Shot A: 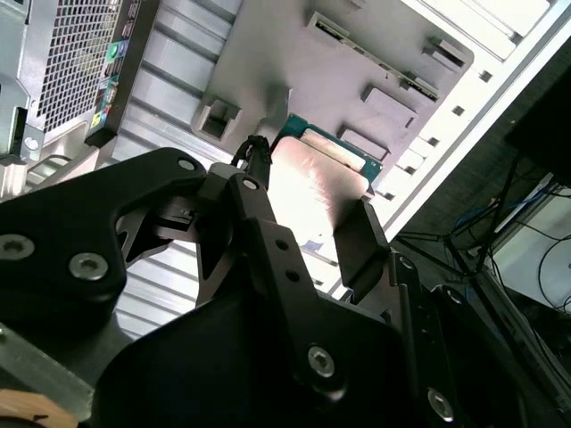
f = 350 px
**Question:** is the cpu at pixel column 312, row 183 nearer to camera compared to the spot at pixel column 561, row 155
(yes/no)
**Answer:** yes

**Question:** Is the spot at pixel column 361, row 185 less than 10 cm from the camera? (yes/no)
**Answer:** no

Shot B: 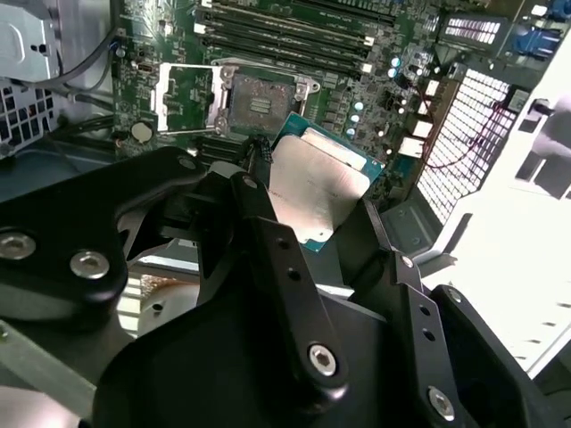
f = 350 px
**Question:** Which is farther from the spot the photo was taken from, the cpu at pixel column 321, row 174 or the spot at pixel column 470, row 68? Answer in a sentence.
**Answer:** From the camera's viewpoint, the farther of the cpu at pixel column 321, row 174 and the spot at pixel column 470, row 68 is the spot at pixel column 470, row 68.

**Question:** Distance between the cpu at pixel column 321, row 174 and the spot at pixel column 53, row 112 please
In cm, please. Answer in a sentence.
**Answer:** The segment joining the cpu at pixel column 321, row 174 and the spot at pixel column 53, row 112 has a length of 33.8 cm.

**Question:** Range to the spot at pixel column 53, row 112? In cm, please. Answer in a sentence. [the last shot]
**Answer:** The camera is separated from the spot at pixel column 53, row 112 by 35.8 cm.

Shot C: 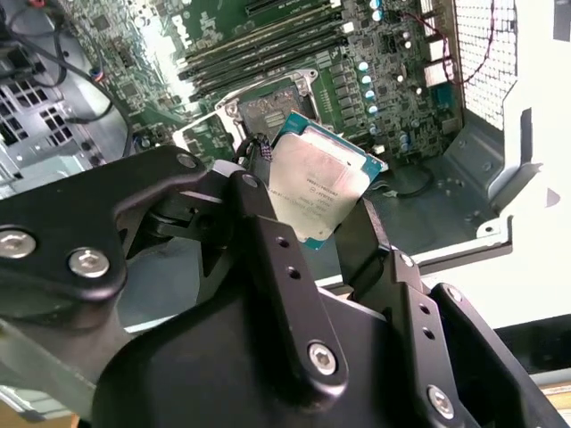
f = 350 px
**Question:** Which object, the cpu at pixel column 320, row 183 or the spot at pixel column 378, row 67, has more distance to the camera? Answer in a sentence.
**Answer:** Of the cpu at pixel column 320, row 183 and the spot at pixel column 378, row 67, the more remote from the camera is the spot at pixel column 378, row 67.

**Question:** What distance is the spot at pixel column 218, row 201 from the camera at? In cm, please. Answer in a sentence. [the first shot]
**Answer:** The spot at pixel column 218, row 201 sits 10.9 cm from the camera.

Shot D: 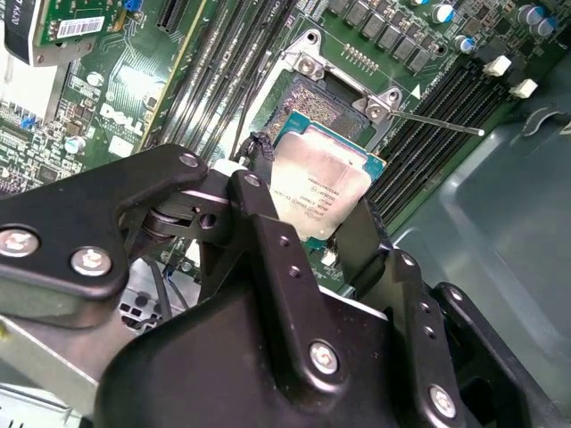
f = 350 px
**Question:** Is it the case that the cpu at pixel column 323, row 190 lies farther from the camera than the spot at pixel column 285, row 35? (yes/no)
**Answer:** no

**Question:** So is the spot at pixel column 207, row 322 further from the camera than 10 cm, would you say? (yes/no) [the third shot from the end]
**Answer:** no

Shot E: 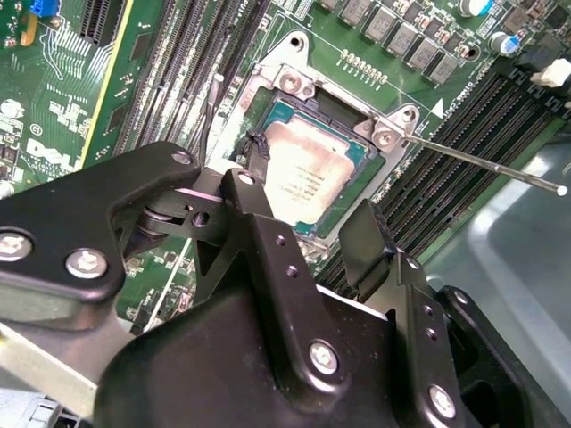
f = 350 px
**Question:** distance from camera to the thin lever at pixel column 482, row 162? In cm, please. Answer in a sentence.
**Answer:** The camera depth at the thin lever at pixel column 482, row 162 is 10.8 cm.

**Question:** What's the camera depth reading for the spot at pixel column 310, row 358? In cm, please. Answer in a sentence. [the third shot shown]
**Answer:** Looking through the camera, the spot at pixel column 310, row 358 is about 6.3 cm away.

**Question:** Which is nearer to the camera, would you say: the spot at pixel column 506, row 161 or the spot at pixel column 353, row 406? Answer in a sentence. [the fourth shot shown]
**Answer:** Between the spot at pixel column 353, row 406 and the spot at pixel column 506, row 161, the nearer to the camera turns out to be the spot at pixel column 353, row 406.

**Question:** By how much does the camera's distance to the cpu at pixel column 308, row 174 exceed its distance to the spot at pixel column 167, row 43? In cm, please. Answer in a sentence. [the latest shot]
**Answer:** The difference in camera distance, the cpu at pixel column 308, row 174 minus the spot at pixel column 167, row 43, is 2.4 cm.

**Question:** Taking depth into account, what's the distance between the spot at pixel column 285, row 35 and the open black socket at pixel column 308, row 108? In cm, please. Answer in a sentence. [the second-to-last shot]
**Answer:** In the real scene, the spot at pixel column 285, row 35 and the open black socket at pixel column 308, row 108 are separated by 4.0 cm, point to point.

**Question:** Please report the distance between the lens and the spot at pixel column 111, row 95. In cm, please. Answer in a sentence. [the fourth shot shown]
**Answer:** The distance from the camera to the spot at pixel column 111, row 95 is 20.5 cm.

